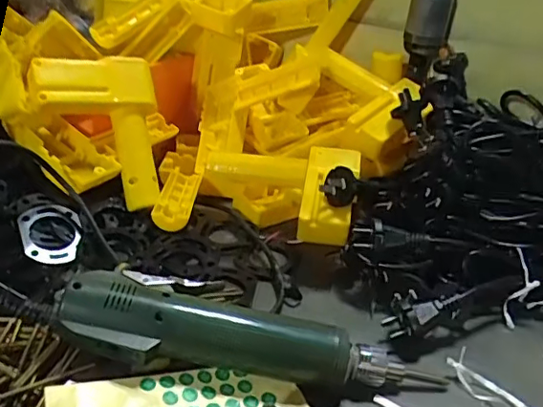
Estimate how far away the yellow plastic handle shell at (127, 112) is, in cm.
50.2
